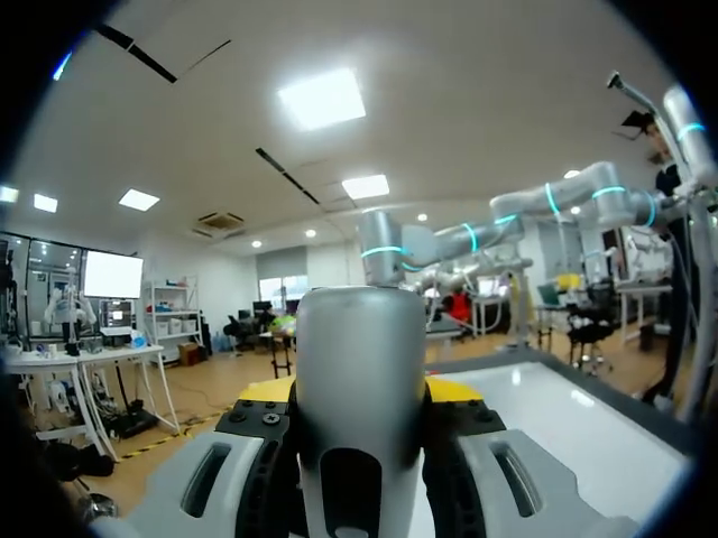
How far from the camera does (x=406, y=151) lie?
249.7 centimetres

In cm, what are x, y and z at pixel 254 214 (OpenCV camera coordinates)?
(-191.1, -108.9, 369.9)

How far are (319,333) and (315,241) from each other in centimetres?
533.8

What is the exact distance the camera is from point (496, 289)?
13.899 feet

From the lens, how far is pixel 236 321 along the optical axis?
4628 millimetres

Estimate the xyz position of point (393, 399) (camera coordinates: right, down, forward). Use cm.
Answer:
(0.9, 4.1, 7.1)

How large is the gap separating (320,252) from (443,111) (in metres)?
4.06

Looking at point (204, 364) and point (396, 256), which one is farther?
point (204, 364)

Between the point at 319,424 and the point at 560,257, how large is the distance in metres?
5.81

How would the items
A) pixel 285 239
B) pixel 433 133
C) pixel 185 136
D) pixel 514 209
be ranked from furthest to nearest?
pixel 285 239
pixel 433 133
pixel 185 136
pixel 514 209

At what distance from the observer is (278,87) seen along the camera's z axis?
1349 mm

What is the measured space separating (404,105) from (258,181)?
203.5cm

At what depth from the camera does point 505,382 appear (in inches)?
18.98

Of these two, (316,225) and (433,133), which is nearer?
(433,133)

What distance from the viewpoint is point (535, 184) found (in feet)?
10.11

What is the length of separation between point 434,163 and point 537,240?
3.32m

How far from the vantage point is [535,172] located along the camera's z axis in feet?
8.81

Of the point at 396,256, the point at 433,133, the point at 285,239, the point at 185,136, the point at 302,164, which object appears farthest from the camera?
the point at 285,239

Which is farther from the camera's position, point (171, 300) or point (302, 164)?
point (171, 300)

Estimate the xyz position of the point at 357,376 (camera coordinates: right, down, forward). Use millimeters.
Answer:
(-2, 31, 71)

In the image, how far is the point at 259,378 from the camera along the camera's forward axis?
2892mm

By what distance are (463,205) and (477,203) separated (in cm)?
27.6

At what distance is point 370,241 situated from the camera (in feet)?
1.84
